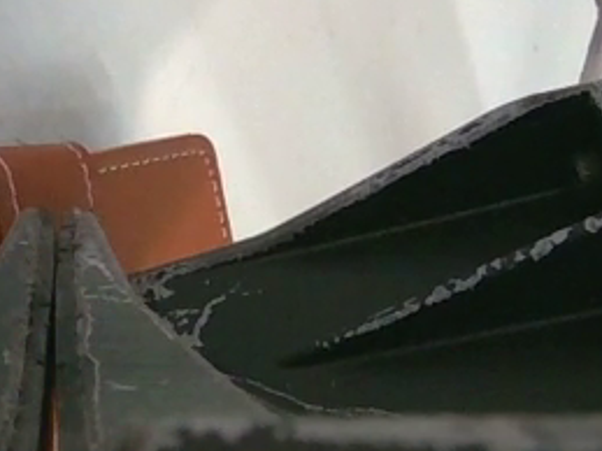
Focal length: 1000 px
| measured distance the surface at x=52, y=56 to the surface at x=442, y=89 (cm) | 19.9 |
| further back: the surface at x=52, y=56 or the surface at x=235, y=173 | surface at x=235, y=173 |
| the surface at x=122, y=319–the surface at x=235, y=173 distance (cm) | 14.1 |
| the surface at x=87, y=3 ↔ the surface at x=219, y=312 distance (cm) | 7.6 |
| range to the surface at x=589, y=59 (cm) | 54.0 |
| the surface at x=219, y=312 z distance from camera (cm) | 14.8 |
| far object the surface at x=87, y=3 vs the surface at x=442, y=89 | surface at x=442, y=89 |
